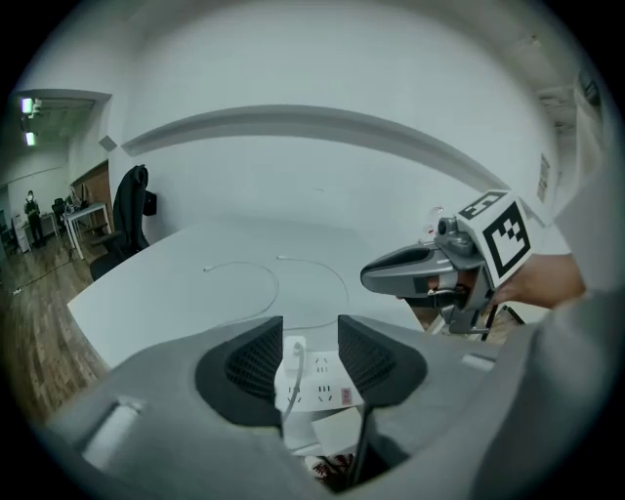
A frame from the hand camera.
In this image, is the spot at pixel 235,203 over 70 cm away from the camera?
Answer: Yes
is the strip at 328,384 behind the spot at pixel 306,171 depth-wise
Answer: No
